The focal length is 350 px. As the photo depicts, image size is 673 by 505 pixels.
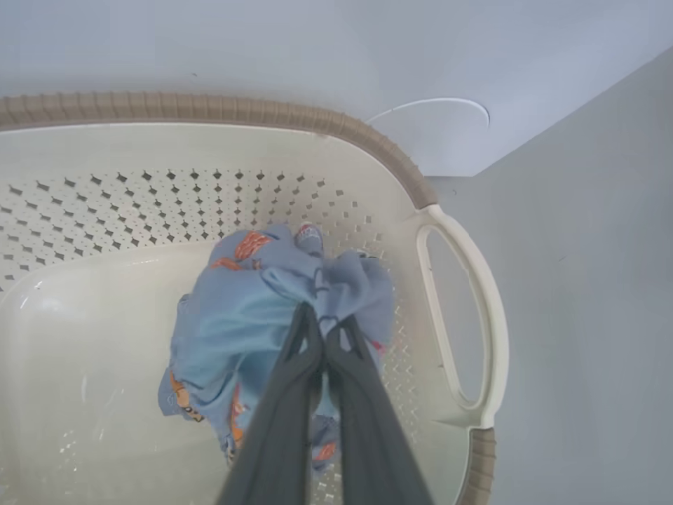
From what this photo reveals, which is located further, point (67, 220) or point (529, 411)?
point (529, 411)

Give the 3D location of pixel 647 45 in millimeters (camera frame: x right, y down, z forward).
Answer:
(173, -115, 181)

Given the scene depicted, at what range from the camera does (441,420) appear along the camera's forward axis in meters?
0.18

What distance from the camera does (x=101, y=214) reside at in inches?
7.87

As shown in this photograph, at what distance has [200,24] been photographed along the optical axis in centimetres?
12.3

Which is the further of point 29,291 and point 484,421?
point 29,291

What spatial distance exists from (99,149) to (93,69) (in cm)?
3.5

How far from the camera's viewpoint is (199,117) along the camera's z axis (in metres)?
0.15

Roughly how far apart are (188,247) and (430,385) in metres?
0.19

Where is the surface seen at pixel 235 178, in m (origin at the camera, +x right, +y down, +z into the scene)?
(-0.059, -0.043, 0.197)

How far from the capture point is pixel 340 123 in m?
0.17

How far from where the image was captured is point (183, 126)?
0.506 feet

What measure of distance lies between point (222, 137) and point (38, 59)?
2.91 inches

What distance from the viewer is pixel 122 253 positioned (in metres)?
0.24

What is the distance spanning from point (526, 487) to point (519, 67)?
0.35 m

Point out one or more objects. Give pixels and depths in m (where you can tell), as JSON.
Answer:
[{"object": "blue printed garment", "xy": [236, 316]}, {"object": "basket", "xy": [97, 113], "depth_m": 0.141}]

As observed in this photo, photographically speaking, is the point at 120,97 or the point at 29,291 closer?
the point at 120,97

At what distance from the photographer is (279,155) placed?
0.599 ft
